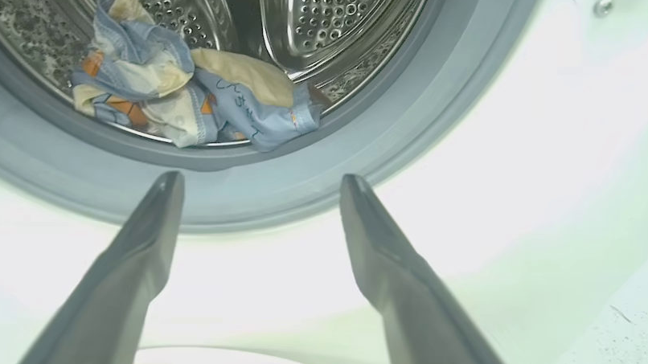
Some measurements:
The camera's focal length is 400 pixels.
Q: Is pixel <350, 107> in front of the clothes located at <186, 90>, as seen from the camera? Write 1 for yes and 0 for no.
A: 1
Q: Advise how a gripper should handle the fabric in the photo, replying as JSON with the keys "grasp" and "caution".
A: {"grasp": "pinch a raised fold of the fabric and lift it gently", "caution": "avoid snagging it on the rim or pinching the seal along with it"}
Q: Where along the depth axis is the washing machine located at <563, 103>, counting from the camera, in centimeters?
A: 21.0 cm
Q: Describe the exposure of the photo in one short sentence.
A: The photo is bright, with the white surfaces looking washed out.
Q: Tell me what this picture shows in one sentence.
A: Two gripper fingers point towards the open drum of a white washing machine, where some patterned blue, cream and orange fabric lies near the grey rim.
Q: How much farther than pixel <594, 215> is pixel <317, 295> from the camera, in centimeters?
A: 5.7 cm
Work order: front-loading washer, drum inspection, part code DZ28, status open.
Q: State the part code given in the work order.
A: DZ28
